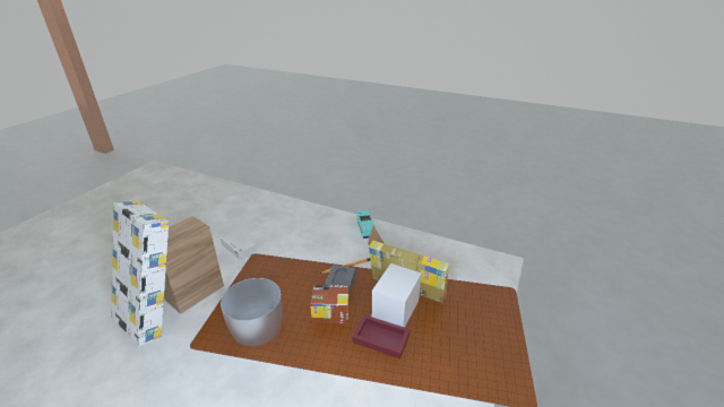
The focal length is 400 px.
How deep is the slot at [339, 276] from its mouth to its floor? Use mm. 9 mm
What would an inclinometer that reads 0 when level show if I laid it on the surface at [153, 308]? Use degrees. 90°
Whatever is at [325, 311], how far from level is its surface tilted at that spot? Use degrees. 90°
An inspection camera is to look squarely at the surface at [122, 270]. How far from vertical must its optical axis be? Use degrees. 71°
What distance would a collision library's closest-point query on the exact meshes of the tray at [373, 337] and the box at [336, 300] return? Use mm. 27 mm
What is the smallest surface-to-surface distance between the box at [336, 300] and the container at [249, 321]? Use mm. 57 mm
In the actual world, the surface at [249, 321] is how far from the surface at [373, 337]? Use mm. 246 mm
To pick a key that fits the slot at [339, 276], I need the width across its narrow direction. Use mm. 26 mm
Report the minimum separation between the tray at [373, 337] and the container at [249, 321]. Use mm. 148 mm
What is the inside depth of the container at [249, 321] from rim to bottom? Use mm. 79 mm
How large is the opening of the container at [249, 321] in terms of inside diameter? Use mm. 113 mm
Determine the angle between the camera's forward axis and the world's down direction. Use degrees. 58°
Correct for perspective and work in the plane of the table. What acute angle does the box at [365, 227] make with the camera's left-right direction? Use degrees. 79°
